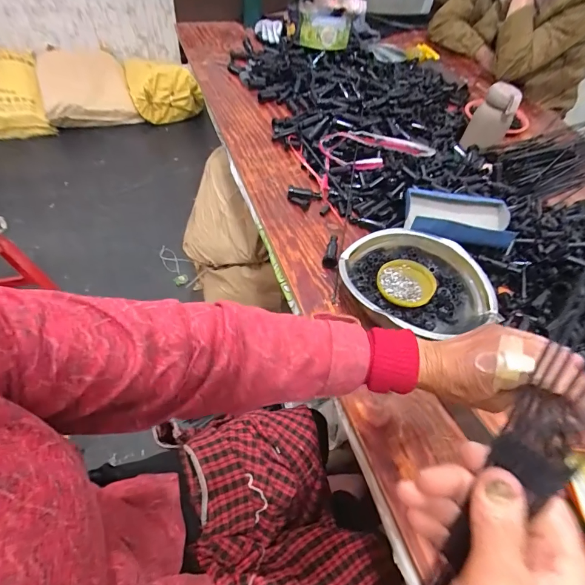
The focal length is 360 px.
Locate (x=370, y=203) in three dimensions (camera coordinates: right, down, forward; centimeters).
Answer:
(14.8, -17.0, 68.7)

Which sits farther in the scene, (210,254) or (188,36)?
(188,36)

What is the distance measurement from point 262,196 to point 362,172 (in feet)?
0.688

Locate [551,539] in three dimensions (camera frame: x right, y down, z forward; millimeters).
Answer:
(129, 123, 176)

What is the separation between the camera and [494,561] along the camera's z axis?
17.0 cm

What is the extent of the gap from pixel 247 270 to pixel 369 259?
585 mm

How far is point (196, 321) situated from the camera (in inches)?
12.09

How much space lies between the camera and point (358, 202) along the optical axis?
0.696m

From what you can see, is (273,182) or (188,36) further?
(188,36)

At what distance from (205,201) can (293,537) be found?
947 millimetres

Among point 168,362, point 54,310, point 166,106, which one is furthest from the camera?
point 166,106

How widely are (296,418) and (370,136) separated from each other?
0.589 meters

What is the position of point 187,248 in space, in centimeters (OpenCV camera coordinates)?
(-36.3, -15.2, 124.9)

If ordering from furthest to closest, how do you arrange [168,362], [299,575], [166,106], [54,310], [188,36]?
[166,106]
[188,36]
[299,575]
[168,362]
[54,310]

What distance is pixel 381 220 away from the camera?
0.654 meters

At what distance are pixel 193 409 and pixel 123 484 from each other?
0.694 ft

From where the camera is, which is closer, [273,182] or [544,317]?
[544,317]

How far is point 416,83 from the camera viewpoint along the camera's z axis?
1.088 meters

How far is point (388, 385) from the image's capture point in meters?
0.342

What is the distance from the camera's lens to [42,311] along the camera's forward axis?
0.223 meters

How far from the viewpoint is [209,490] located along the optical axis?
50.8cm

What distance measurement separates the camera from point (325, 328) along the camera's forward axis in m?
0.345
